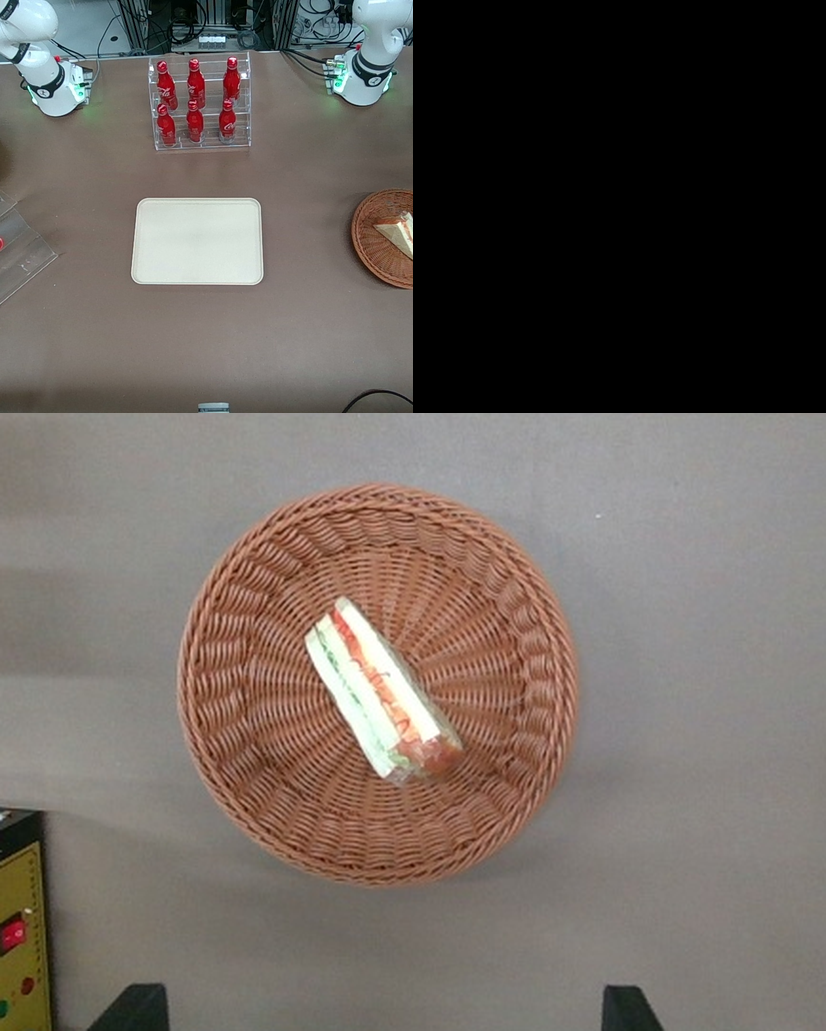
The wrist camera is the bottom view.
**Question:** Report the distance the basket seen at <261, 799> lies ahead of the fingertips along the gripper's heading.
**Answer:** 41.7 centimetres

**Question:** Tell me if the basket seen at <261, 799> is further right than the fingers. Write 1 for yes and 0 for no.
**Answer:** 0

